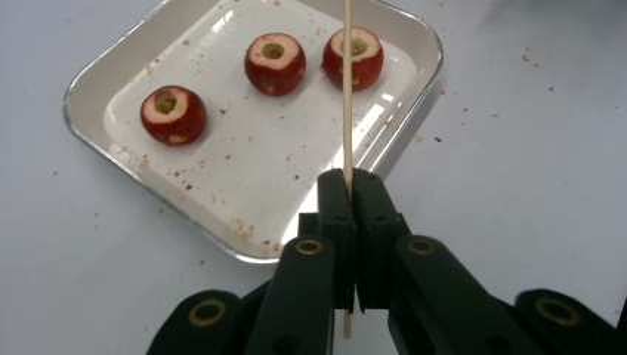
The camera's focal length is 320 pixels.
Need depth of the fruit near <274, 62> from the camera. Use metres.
about 0.155 m
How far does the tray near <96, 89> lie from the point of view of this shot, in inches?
about 6.6 in
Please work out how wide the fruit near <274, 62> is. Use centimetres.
about 3.0 cm
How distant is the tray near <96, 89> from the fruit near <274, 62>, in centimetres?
about 9.6 cm
